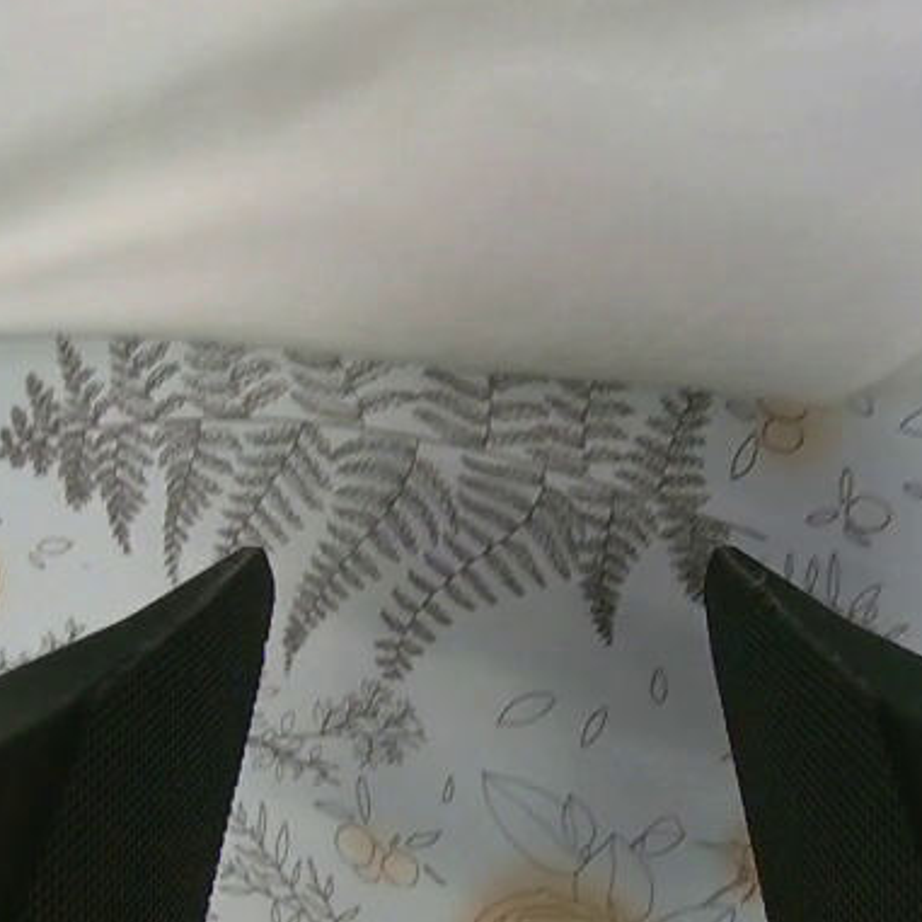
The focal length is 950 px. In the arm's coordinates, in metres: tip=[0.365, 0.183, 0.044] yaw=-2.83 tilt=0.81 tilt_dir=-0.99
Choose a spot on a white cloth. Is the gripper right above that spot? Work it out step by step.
White cloth: at (695, 122)
Spot straight below the gripper: (531, 536)
Error right in the picture ≈ 0.030 m
Error up in the picture ≈ 0.073 m
Picture right, in the arm's axes = (cos(yaw), sin(yaw)) = (cos(-2.83), sin(-2.83)) = (-0.952, -0.307)
Picture up, in the arm's axes = (-sin(yaw), cos(yaw)) = (0.307, -0.952)
Move = error right × picture right + error up × picture up = 0.030 × (-0.952, -0.307) + 0.073 × (0.307, -0.952) = (-0.006, -0.079) m
Target = tip + move = (0.365, 0.183) + (-0.006, -0.079) = (0.359, 0.104) m
Distance to move = √((-0.006)² + (-0.079)²) = 0.079 m
Lined up (within 0.02 m)? 0.079 ≥ 0.02, so no
